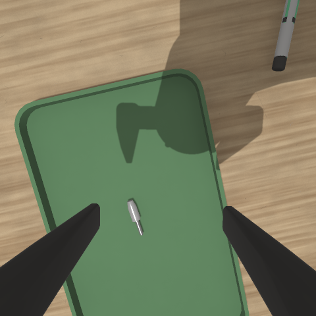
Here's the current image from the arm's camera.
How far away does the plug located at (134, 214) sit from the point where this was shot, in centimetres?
24 cm
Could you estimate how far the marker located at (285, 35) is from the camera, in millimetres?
219 mm
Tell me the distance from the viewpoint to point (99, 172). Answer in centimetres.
25 cm
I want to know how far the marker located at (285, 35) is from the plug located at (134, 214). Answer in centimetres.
24 cm
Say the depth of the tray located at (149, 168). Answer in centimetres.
25 cm
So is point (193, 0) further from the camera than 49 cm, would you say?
No
